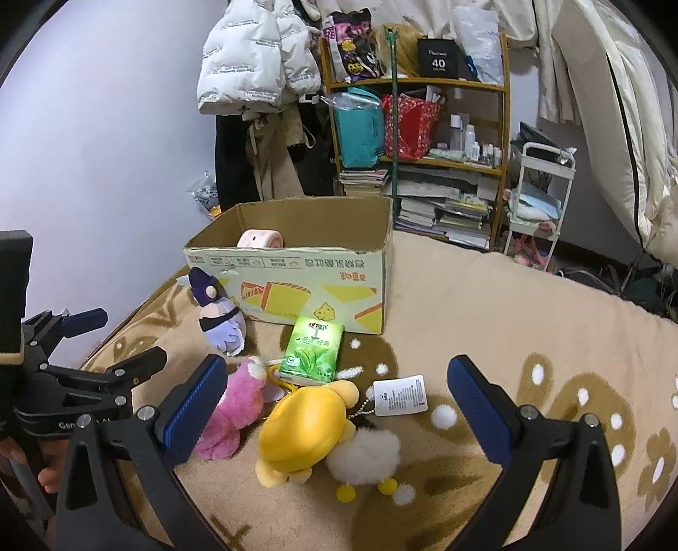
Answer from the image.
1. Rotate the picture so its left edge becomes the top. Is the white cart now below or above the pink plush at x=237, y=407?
Below.
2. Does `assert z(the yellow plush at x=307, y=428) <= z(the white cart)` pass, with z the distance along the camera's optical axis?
Yes.
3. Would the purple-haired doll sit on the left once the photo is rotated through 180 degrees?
No.
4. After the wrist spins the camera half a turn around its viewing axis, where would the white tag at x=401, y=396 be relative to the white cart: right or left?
Right.
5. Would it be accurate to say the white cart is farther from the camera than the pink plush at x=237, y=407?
Yes.
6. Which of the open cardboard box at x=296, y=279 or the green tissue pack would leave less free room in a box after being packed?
The open cardboard box.
